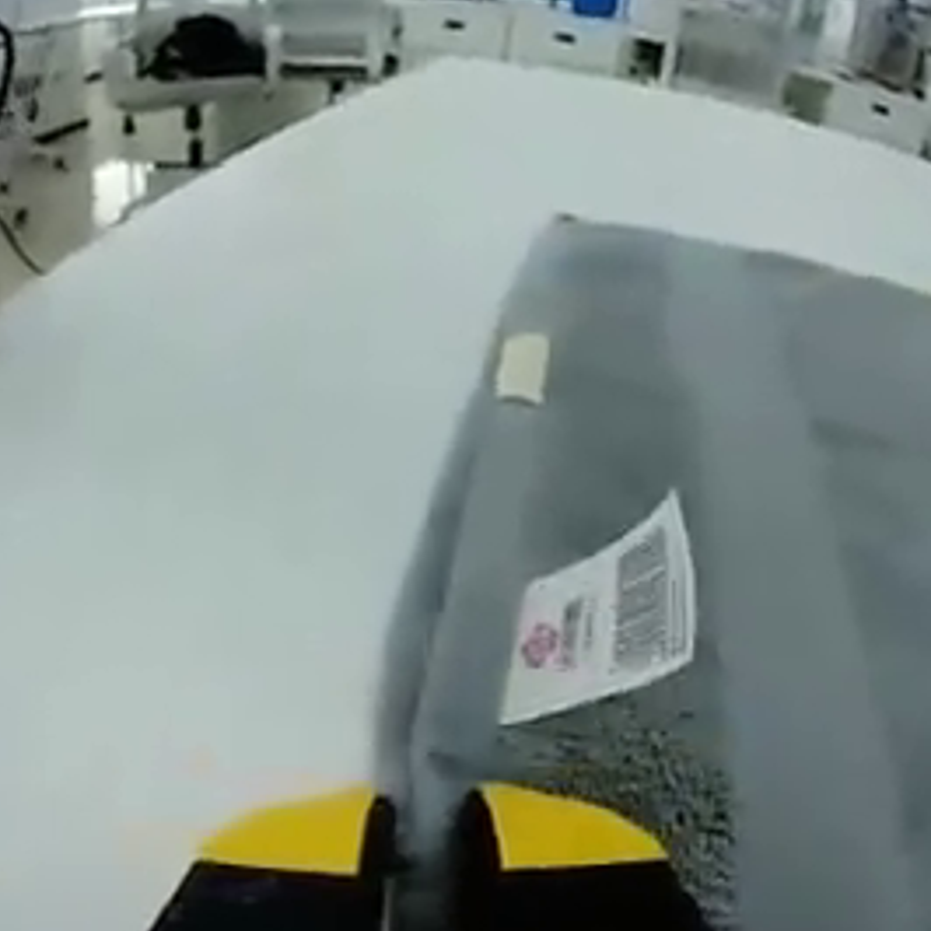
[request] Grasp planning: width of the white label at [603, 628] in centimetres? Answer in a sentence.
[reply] That'd be about 4 cm.
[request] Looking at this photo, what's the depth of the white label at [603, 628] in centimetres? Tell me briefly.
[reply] 14 cm from the camera.
